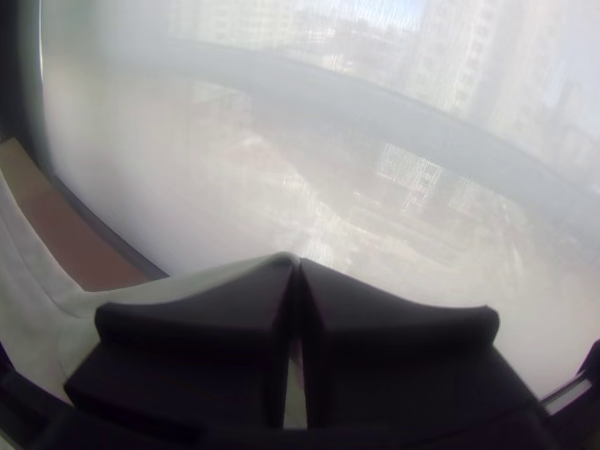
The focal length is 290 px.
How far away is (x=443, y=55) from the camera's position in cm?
23.4

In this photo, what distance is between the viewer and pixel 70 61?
46.0cm

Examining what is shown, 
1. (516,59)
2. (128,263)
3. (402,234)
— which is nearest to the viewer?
(516,59)

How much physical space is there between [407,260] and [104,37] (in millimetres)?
704

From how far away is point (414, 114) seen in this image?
28.7cm

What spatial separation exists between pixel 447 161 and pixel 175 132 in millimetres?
427

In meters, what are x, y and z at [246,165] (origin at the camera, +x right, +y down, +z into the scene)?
(-0.082, -0.089, 0.423)

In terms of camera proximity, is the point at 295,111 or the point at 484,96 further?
the point at 295,111

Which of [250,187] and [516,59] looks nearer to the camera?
[516,59]

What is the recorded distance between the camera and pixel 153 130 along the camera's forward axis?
0.463 m

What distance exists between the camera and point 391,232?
387 millimetres

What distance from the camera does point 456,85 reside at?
0.809 feet

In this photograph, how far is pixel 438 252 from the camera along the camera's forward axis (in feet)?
1.218

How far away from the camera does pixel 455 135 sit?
0.280 metres

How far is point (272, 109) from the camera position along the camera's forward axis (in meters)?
0.354

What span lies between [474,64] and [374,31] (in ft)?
0.378

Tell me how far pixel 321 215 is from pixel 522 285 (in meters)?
0.336

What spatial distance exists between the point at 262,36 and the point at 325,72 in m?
0.094

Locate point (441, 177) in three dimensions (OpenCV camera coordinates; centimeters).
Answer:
(17.3, -5.4, 31.7)

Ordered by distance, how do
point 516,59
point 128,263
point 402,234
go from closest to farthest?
1. point 516,59
2. point 128,263
3. point 402,234

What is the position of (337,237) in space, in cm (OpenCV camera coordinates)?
(5.6, 1.8, 42.5)

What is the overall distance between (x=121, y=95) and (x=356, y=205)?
0.499 meters

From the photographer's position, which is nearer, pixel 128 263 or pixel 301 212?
pixel 128 263
